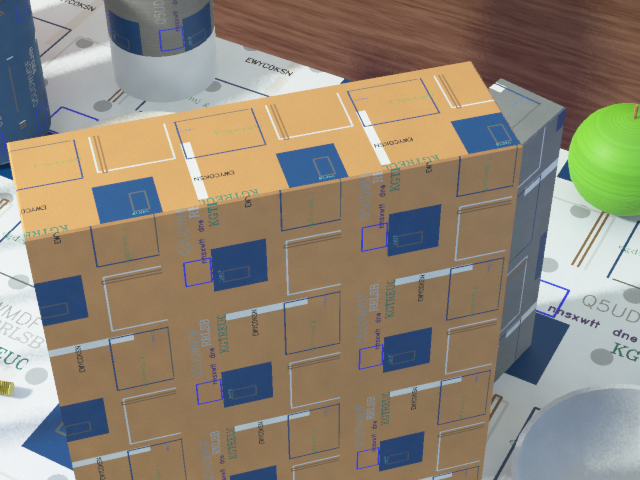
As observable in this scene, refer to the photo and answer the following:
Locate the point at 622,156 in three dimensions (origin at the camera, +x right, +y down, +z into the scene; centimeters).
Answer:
(18.6, -5.1, 84.5)

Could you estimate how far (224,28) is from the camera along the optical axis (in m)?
1.34

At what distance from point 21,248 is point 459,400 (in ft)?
1.25

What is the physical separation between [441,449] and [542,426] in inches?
5.42

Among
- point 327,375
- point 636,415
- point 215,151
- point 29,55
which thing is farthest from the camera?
point 29,55

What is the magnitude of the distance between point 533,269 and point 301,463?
22.2cm

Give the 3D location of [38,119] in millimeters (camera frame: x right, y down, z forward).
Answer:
(-190, -82, 928)

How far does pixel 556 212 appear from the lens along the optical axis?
0.89 metres

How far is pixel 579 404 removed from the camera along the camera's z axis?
2.438 feet

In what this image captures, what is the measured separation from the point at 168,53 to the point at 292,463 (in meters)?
0.44

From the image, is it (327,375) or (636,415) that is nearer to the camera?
(327,375)

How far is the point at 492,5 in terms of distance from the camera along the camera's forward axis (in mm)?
1169

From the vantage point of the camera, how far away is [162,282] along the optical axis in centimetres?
49.4

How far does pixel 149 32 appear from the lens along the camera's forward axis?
939 mm

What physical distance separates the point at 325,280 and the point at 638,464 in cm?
30.1

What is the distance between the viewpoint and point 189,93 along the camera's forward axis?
3.222ft

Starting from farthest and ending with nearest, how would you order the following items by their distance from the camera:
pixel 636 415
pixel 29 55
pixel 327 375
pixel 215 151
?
pixel 29 55, pixel 636 415, pixel 327 375, pixel 215 151

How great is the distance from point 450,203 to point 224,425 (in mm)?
135

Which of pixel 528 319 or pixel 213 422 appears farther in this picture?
pixel 528 319

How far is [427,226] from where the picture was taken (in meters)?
0.51

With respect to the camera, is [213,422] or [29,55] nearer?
[213,422]

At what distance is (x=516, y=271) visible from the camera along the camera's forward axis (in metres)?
0.74

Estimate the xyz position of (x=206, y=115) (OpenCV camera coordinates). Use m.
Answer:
(-0.042, -0.046, 0.511)
